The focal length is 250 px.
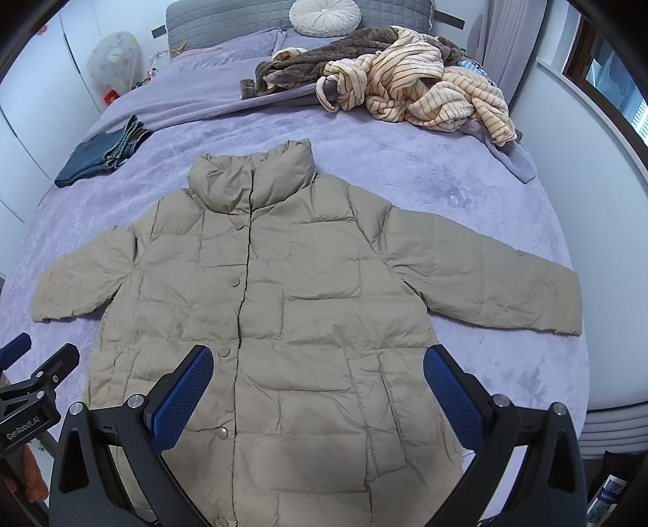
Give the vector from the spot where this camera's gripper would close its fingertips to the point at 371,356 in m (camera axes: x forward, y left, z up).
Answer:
(0.152, -0.063, -0.059)

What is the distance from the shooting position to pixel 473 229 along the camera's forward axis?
1.266 feet

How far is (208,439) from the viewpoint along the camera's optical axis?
0.23 metres

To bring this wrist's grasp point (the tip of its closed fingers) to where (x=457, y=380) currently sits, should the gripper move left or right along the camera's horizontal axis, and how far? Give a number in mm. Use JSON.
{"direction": "right", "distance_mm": 51}

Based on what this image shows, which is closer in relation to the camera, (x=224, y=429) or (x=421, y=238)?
(x=224, y=429)

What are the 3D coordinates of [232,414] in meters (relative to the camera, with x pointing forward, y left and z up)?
(0.250, 0.102, -0.163)

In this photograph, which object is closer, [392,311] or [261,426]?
[261,426]

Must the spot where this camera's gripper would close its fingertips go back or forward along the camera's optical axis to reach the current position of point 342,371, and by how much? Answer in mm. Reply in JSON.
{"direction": "forward", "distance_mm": 145}

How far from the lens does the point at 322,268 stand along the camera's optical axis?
0.34 meters

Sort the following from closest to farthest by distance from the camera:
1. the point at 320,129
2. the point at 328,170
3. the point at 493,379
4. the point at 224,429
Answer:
1. the point at 224,429
2. the point at 493,379
3. the point at 328,170
4. the point at 320,129

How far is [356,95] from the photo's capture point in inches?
18.14

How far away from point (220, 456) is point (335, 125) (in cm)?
67.6

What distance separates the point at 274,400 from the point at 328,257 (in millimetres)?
200

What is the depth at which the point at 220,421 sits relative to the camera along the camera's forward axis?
0.803 feet

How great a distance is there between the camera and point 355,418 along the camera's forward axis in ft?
0.80

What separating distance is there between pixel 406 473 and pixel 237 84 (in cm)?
105.9

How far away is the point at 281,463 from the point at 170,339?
21.8cm

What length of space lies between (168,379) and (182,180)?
19.84 inches

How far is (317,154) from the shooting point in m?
0.47

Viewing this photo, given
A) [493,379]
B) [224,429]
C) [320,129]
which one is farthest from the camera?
[320,129]

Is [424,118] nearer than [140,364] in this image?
No

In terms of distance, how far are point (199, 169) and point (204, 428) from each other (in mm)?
415

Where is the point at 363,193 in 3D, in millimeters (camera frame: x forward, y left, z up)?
(390, -74, 135)

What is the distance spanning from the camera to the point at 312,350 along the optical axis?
0.29 meters

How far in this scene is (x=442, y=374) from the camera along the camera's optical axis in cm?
8.8

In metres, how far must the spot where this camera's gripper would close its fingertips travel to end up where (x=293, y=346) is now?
0.17

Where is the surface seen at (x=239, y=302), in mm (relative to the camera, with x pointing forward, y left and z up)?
(325, 106, -35)
